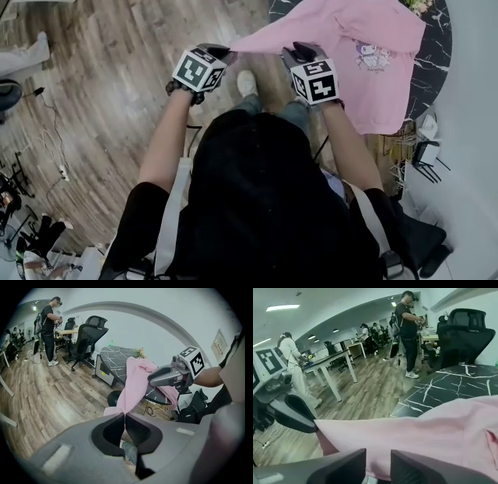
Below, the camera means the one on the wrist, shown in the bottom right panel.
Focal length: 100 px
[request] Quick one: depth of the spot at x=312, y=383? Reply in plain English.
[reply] The spot at x=312, y=383 lies at roughly 3.324 metres from the camera.
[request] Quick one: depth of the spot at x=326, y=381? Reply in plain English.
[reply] The spot at x=326, y=381 lies at roughly 2.976 metres from the camera.
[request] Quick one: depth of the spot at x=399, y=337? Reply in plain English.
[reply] The spot at x=399, y=337 lies at roughly 1.657 metres from the camera.
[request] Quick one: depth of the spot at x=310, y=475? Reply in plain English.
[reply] The spot at x=310, y=475 lies at roughly 0.036 metres from the camera.
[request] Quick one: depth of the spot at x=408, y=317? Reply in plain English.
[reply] The spot at x=408, y=317 lies at roughly 1.317 metres from the camera.
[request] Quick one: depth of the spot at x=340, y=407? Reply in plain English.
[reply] The spot at x=340, y=407 lies at roughly 1.573 metres from the camera.
